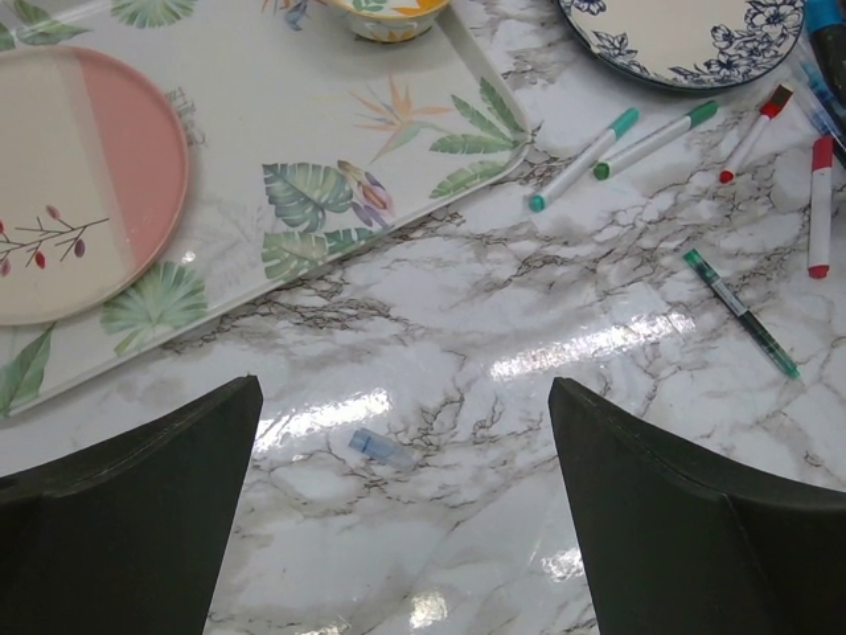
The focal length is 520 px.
**Question:** How long is a straight line from the fingertips to the pale blue cap? No need to be exact. Spell it out.
**Answer:** eight inches

